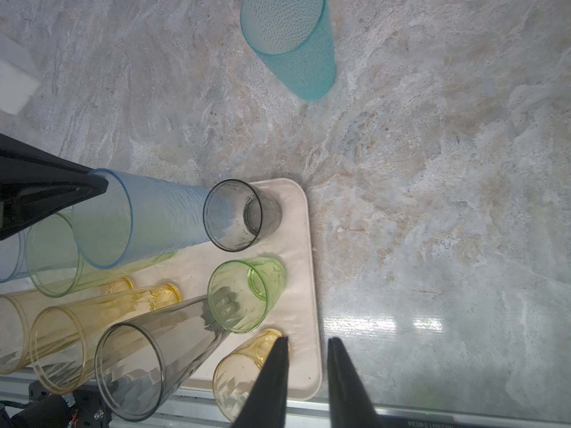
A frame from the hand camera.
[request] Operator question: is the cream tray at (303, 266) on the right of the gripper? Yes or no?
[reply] no
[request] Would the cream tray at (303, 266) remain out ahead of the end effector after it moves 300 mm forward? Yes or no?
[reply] no
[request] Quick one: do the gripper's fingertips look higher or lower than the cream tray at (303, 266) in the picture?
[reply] lower
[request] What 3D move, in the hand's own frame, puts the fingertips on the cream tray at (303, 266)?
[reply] 13 mm to the left / 114 mm down / 195 mm forward
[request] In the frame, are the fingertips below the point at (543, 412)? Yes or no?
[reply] no
